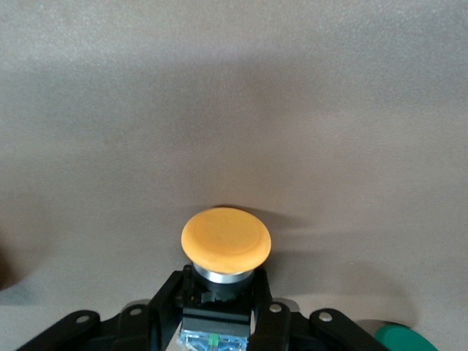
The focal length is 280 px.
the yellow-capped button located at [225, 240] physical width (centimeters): 4
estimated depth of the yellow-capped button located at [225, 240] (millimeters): 118
